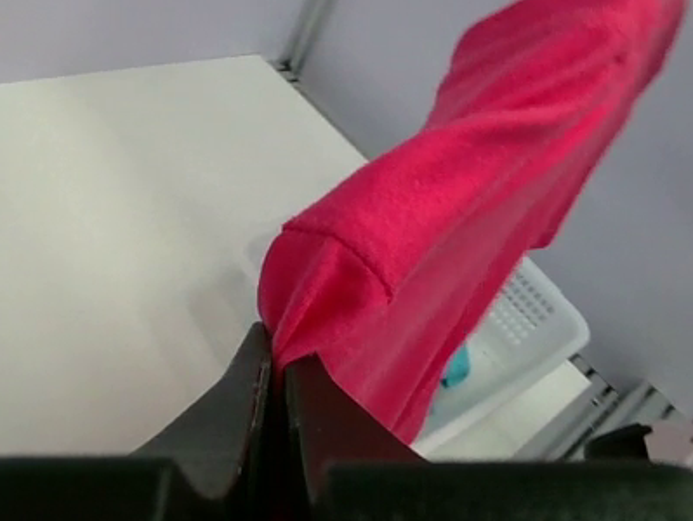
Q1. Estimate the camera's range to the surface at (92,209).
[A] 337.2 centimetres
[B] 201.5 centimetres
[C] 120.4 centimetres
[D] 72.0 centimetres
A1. D

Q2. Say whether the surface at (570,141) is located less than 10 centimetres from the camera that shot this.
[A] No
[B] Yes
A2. A

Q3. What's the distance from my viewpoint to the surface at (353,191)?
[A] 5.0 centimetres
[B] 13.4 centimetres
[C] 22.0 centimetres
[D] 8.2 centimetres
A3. B

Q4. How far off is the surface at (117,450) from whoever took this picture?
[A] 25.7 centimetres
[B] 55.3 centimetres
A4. B

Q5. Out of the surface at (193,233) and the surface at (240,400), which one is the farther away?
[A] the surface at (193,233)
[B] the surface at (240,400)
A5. A

